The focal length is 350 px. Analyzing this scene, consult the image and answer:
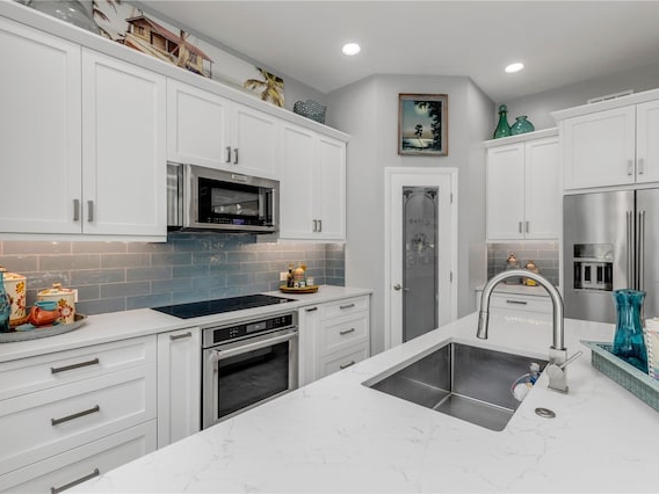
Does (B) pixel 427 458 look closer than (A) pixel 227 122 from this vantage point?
Yes

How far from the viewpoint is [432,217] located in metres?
3.24

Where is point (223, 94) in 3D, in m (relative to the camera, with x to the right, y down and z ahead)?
(-0.71, -1.03, 2.36)

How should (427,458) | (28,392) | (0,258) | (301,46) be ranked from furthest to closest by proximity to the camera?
(301,46), (0,258), (28,392), (427,458)

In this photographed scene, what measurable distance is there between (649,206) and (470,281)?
4.66 feet

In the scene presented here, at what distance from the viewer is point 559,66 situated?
298cm

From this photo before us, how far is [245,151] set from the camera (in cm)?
252

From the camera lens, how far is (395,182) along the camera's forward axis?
3.24 meters

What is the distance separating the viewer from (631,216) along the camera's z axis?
2450 millimetres

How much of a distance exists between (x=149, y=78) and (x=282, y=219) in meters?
1.28

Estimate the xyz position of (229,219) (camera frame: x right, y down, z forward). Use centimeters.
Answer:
(-68, -18, 236)

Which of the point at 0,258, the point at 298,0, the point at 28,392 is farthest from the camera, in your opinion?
the point at 298,0

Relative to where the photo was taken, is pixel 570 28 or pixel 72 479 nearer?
pixel 72 479

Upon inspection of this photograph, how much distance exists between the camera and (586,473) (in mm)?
635

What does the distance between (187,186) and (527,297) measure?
288 cm

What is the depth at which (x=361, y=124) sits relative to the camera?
11.0 feet

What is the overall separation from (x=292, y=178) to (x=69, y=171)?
5.03ft

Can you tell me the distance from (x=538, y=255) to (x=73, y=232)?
3867 millimetres

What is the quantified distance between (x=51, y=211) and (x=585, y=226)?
3.46 m

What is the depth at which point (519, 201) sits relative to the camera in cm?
332

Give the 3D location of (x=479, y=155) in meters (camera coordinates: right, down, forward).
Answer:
(1.52, -0.92, 3.44)

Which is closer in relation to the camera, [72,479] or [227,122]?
[72,479]

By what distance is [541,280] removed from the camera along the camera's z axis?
3.29ft
